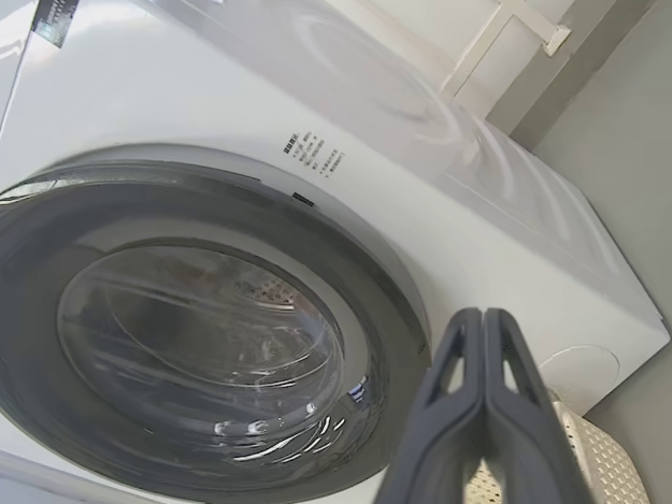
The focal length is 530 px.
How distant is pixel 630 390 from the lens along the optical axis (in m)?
0.588

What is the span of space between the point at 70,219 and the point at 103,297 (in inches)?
4.39

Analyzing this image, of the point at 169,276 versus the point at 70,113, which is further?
the point at 169,276

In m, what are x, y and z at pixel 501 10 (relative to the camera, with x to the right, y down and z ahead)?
(0.346, -0.520, 1.081)

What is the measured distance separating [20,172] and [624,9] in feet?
3.680

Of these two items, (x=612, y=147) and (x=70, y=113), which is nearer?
(x=70, y=113)

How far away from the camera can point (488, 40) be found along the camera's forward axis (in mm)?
1124

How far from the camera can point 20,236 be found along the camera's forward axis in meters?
0.497

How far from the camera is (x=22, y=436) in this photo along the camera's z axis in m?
0.697

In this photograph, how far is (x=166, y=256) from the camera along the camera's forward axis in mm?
527

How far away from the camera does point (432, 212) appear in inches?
18.67

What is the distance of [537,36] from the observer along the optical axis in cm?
112.1

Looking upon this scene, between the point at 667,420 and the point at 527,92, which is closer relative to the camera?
the point at 667,420

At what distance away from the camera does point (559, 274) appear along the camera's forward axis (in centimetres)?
49.3

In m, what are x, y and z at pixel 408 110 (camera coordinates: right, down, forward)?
(0.076, -0.152, 0.565)

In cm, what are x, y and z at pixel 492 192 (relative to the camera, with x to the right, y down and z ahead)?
(15.5, -5.9, 51.5)

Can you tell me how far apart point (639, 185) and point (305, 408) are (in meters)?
0.583

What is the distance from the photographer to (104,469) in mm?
665

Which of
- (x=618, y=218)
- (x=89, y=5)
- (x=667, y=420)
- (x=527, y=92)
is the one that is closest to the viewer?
(x=89, y=5)

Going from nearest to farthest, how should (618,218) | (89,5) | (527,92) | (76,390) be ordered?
(89,5) < (76,390) < (618,218) < (527,92)

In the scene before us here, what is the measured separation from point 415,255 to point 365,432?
21.9 centimetres

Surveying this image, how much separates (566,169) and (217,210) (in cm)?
77.8

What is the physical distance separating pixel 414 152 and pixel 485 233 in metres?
0.100
